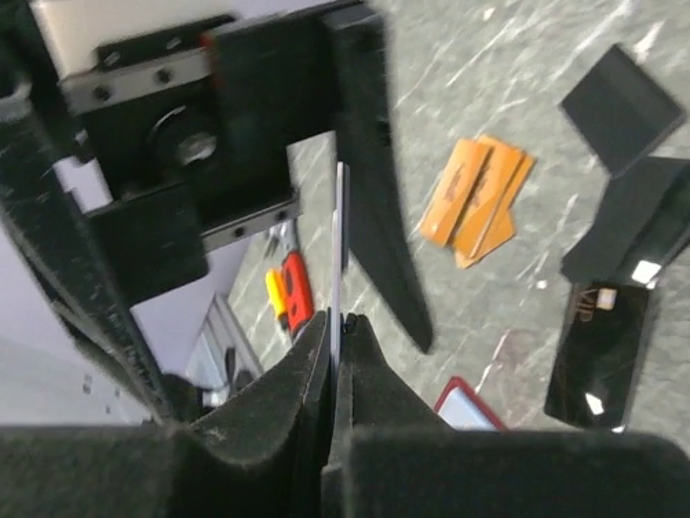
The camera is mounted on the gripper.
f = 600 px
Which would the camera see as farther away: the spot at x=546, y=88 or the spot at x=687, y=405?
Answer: The farther one is the spot at x=546, y=88.
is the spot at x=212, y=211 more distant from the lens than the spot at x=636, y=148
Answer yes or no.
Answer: No.
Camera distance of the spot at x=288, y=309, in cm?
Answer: The camera is 66.0 centimeters from the spot at x=288, y=309.
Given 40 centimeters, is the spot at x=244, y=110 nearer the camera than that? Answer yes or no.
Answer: Yes.
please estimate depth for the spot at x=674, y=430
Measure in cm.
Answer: 28.9 centimeters or so.
